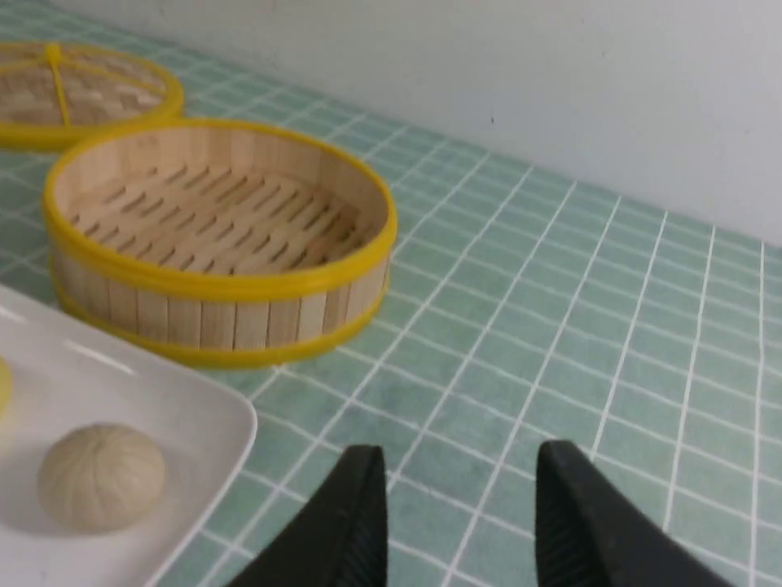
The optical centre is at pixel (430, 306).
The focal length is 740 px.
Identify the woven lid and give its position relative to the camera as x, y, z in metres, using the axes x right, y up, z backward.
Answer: [-0.345, 0.180, -0.634]
